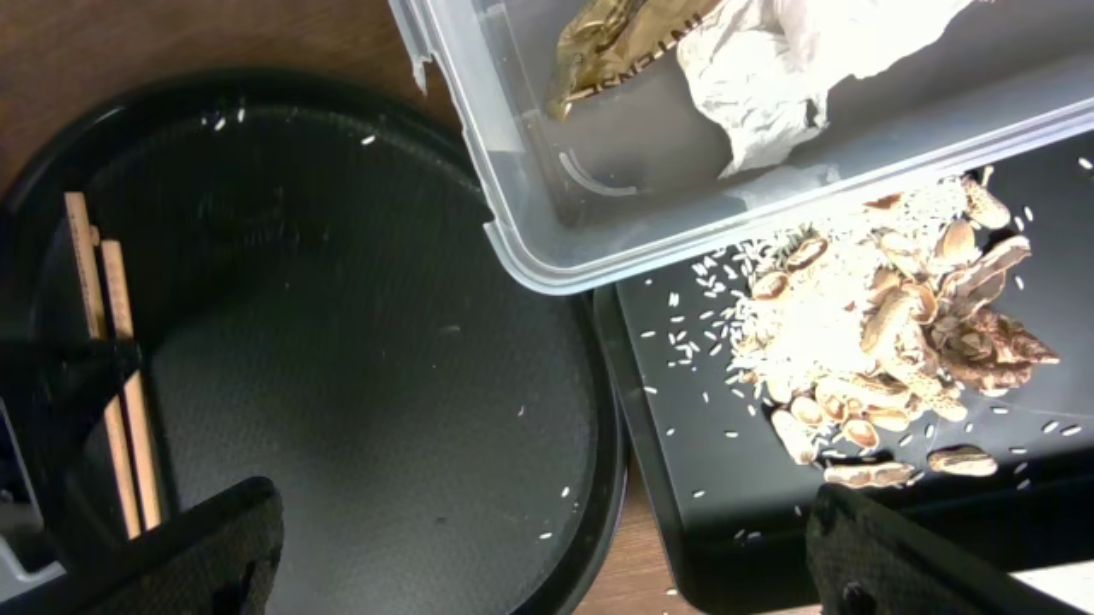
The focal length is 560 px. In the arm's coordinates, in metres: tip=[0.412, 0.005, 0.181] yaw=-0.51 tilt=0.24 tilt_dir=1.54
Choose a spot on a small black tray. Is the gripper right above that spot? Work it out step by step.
Small black tray: at (742, 574)
Where the gripper would land: (586, 302)
Error right in the image ≈ 0.084 m
Error up in the image ≈ -0.142 m
Image right, in the arm's axes = (cos(yaw), sin(yaw)) = (cos(-0.51), sin(-0.51)) = (0.873, -0.488)
Image up, in the arm's axes = (-sin(yaw), cos(yaw)) = (0.488, 0.873)
Move = error right × image right + error up × image up = 0.084 × (0.873, -0.488) + (-0.142) × (0.488, 0.873) = (0.004, -0.165) m
New position = tip + move = (0.412, 0.005) + (0.004, -0.165) = (0.416, -0.160) m
Distance to move = √(0.004² + (-0.165)²) = 0.165 m
Lined up (within 0.02 m)? 0.165 ≥ 0.02, so no
